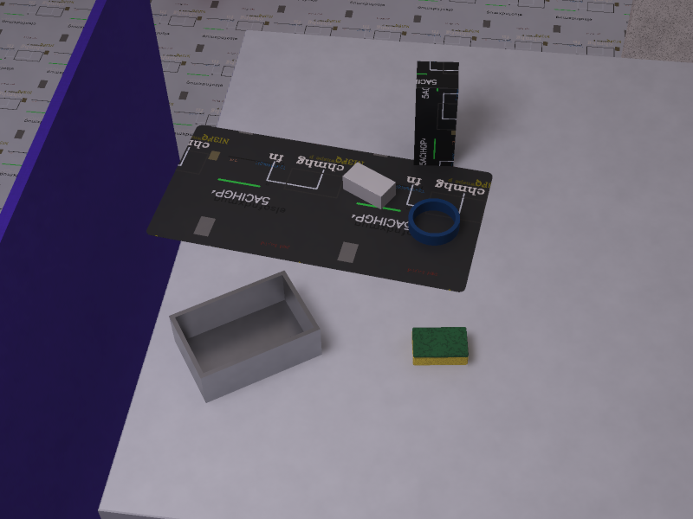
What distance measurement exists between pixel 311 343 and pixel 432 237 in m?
0.316

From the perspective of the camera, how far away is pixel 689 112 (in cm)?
224.1

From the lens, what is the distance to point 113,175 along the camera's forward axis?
2290 mm

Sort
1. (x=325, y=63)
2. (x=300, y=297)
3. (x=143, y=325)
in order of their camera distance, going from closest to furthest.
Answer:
(x=300, y=297)
(x=325, y=63)
(x=143, y=325)

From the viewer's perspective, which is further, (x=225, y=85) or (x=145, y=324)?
(x=225, y=85)

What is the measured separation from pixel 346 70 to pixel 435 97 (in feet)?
1.187

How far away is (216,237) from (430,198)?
15.34 inches

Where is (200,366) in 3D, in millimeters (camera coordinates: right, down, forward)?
(-238, 174, 1880)

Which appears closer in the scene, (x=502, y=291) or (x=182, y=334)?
(x=182, y=334)

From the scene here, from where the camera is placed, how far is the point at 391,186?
6.837 feet

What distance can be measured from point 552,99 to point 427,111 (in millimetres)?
341

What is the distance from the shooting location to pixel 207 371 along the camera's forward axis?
1.792m

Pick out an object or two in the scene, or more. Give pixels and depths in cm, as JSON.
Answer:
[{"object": "block", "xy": [369, 185], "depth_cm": 208.7}]

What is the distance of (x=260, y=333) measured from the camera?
6.299 ft

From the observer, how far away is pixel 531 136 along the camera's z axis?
2208 millimetres

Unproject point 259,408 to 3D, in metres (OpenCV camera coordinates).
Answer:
(-0.138, 0.237, 1.829)

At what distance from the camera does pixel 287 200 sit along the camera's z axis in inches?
83.28

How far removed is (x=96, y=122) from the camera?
2163 mm
